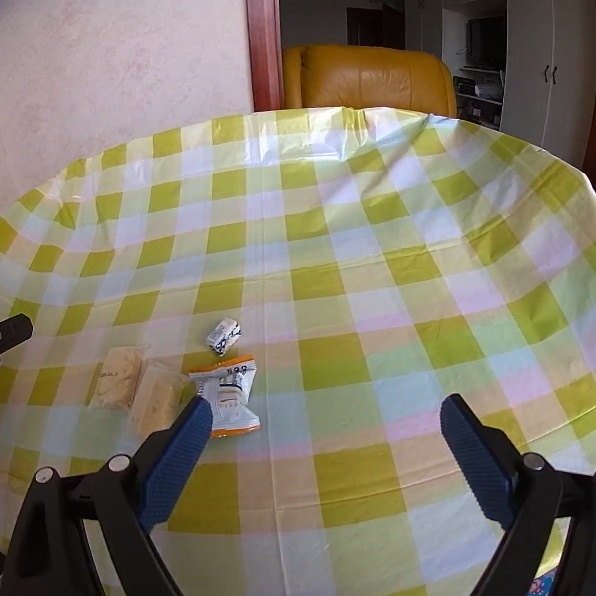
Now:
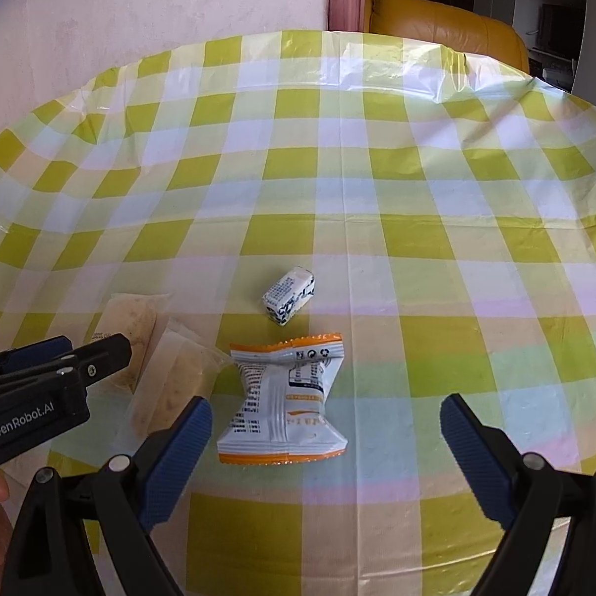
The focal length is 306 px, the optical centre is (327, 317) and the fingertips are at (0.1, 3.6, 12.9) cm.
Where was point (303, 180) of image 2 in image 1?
[235, 250]
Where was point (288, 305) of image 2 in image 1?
[222, 342]
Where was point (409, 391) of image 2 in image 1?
[303, 387]
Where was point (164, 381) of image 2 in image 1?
[149, 396]
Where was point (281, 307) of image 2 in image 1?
[217, 344]
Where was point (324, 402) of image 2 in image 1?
[247, 398]
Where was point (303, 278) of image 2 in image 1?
[230, 324]
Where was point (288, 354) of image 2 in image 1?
[222, 371]
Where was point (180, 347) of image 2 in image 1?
[158, 375]
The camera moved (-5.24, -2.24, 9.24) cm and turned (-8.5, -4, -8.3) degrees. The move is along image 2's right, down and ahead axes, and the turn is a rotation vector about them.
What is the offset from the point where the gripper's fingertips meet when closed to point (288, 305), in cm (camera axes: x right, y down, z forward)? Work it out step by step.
Match in image 1: (222, 342)
Lens distortion: too large to triangulate
Depth ≈ 17.7 cm
Right of the camera = (x - centre x) × depth / focal length = (288 - 327) × 17.7 / 306 = -2.3 cm
Down from the camera = (y - centre y) × depth / focal length = (305 - 317) × 17.7 / 306 = -0.7 cm
Offset = (right, down, depth) - fingertips = (-2.3, -0.7, 17.7) - (0.1, 3.6, 12.9) = (-2.4, -4.3, 4.8) cm
Between the fingers? no
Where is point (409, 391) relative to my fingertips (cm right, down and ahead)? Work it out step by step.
Match in image 1: (303, 387)
Lens distortion: small
Corrected for the turn = (303, 387) rotated by (8.5, 4, 8.3) degrees = (318, 338)
Disparity in x = 318 - 409 = -91 px
Pixels from centre = 318 - 327 = -9 px
Depth = (focal length × move right - pixels from centre × move ahead) / disparity = (306 × (-5.24) - (-9) × 9.24) / (-91) = (-1603.44 - (-83.16)) / (-91) = -1520.28 / (-91) = 16.7 cm
Right of the camera ≈ 4.7 cm
Down from the camera ≈ 4.3 cm
Offset = (right, down, depth) - fingertips = (4.7, 4.3, 16.7) - (0.1, 3.6, 12.9) = (4.6, 0.7, 3.8) cm
Between the fingers? no
